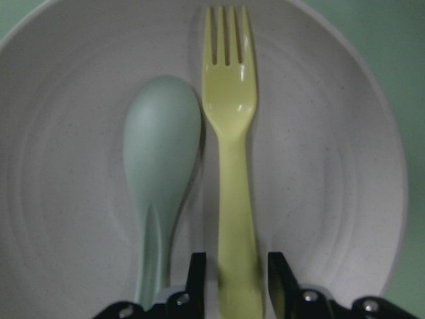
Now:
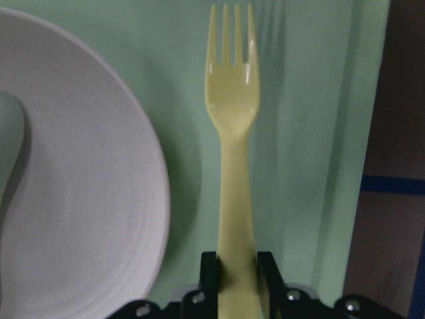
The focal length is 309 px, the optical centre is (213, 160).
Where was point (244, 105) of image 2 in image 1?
moved
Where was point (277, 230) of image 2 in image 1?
out of view
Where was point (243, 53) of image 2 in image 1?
moved
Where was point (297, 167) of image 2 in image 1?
out of view
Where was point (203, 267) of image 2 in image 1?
on the gripper
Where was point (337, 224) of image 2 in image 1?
out of view
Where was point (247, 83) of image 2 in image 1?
moved
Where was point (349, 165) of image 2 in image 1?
out of view
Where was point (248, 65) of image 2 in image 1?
moved
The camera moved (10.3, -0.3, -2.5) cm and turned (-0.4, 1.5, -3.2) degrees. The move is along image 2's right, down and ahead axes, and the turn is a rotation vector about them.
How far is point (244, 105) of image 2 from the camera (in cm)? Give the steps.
Match in image 1: it moved, so can't triangulate
Estimated depth ~ 16.8 cm
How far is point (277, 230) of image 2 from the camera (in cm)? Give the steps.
Match in image 1: out of view, so can't triangulate
Estimated depth ~ 18.5 cm
